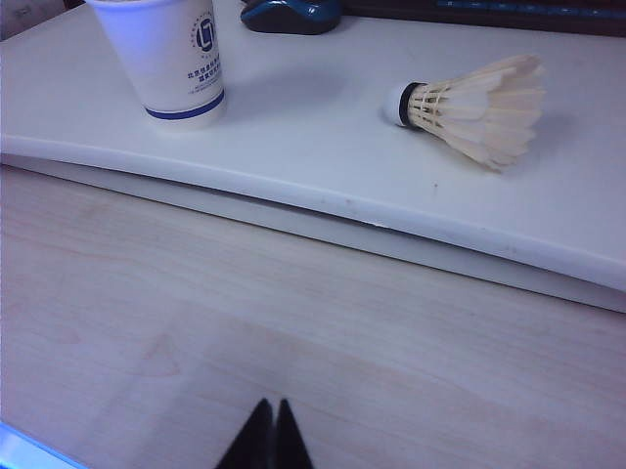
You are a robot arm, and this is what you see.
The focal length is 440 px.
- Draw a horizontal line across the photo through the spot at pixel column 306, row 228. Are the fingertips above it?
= no
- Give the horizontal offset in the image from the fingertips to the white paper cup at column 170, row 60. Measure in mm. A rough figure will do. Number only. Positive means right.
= -82
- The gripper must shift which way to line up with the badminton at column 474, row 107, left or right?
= right
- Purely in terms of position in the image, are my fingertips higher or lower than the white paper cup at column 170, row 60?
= lower
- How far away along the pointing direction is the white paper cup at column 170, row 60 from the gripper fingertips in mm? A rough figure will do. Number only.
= 212
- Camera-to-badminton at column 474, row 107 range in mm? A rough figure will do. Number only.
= 231
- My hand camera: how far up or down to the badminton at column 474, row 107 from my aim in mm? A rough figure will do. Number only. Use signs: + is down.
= -16
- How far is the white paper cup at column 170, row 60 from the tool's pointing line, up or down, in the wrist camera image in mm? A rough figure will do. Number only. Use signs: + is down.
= -31
